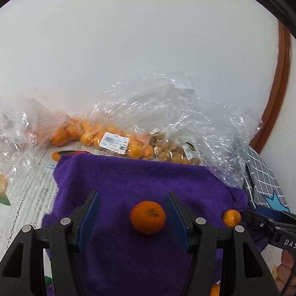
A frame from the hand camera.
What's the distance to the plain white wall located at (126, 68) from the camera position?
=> 307 mm.
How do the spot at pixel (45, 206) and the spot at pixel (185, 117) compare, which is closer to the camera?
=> The spot at pixel (45, 206).
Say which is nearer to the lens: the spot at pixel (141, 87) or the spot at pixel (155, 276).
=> The spot at pixel (155, 276).
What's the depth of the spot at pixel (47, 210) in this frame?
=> 135 mm.
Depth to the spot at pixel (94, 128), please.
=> 297 mm.
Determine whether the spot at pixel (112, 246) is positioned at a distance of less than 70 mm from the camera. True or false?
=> False.
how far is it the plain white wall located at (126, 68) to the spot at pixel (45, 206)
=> 337 mm.
